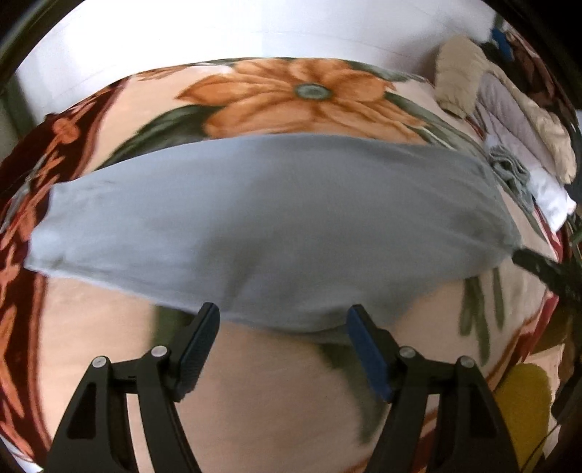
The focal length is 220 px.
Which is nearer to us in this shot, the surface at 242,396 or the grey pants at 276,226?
surface at 242,396
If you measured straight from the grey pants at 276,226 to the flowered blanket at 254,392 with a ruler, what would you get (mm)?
119
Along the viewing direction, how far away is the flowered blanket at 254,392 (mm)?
119
